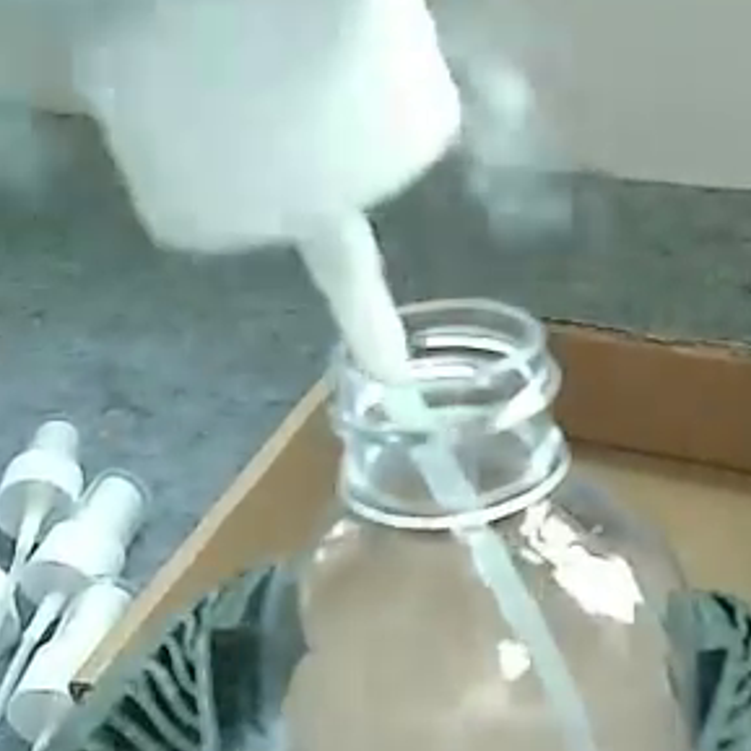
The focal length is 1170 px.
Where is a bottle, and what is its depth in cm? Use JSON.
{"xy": [479, 676], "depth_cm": 9.7}
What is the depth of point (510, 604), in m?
0.096
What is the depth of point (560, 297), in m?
0.416
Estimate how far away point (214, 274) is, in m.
0.446
